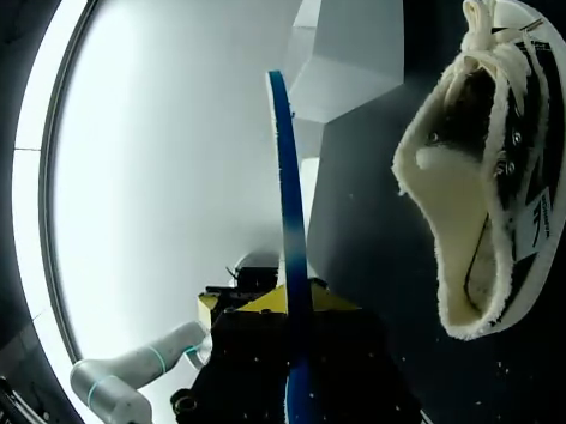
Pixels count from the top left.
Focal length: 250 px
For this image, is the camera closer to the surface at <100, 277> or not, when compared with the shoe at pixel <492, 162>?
nope
